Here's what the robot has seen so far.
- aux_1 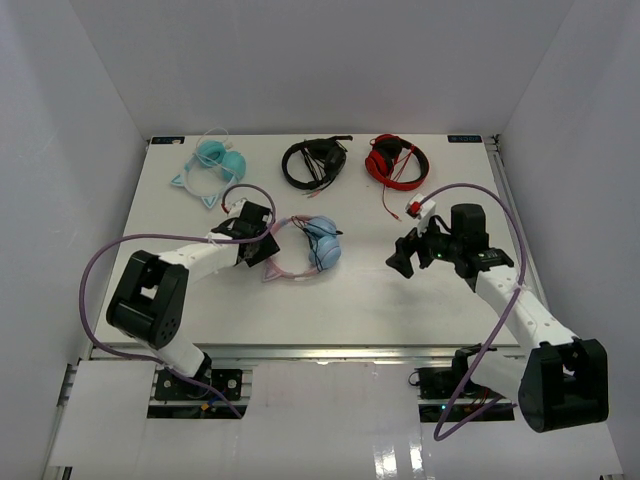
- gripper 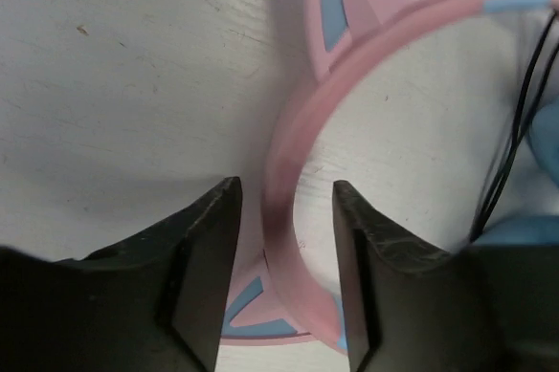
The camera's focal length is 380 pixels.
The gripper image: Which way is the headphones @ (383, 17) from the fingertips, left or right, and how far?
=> right 3.3cm
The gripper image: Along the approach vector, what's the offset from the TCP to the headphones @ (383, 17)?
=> 3.2cm
